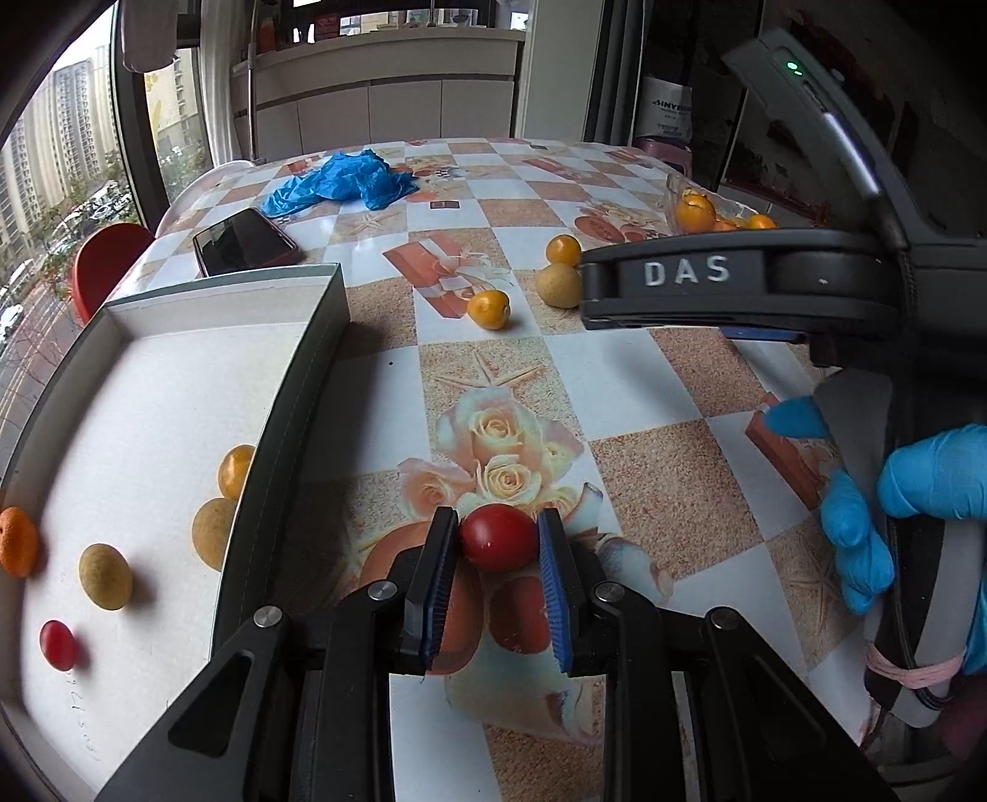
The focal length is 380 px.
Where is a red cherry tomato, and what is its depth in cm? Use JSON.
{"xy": [498, 537], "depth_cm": 10.9}
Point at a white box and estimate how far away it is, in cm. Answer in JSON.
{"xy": [185, 395], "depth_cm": 14.9}
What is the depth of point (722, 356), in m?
0.20
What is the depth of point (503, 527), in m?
0.11
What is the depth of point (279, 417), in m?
0.11
